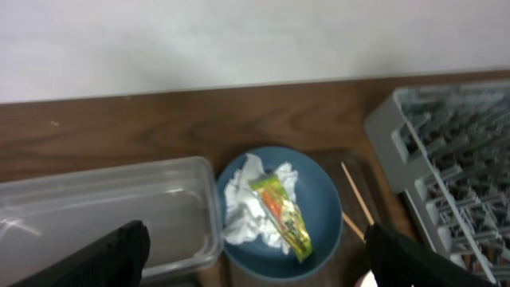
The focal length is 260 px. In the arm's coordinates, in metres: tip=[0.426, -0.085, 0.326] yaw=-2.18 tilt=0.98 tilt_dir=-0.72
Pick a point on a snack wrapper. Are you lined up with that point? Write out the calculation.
Snack wrapper: pixel (282, 210)
Where the gripper would land, going straight down: (220, 275)
Gap right in the picture ≈ 0.090 m
Gap up in the picture ≈ 0.093 m
Picture right, in the arm's axes = (cos(yaw), sin(yaw)) = (cos(-2.18), sin(-2.18)) = (-0.572, -0.820)
Picture up, in the arm's axes = (-sin(yaw), cos(yaw)) = (0.820, -0.572)
Move = gap right · picture right + gap up · picture up = 0.090 · (-0.572, -0.820) + 0.093 · (0.820, -0.572) = (0.025, -0.127) m
New position = tip + move = (0.426, -0.085) + (0.025, -0.127) = (0.451, -0.212) m
Length of the move = √(0.025² + (-0.127)²) = 0.129 m
Lined up (within 0.02 m)? 0.129 ≥ 0.02, so no
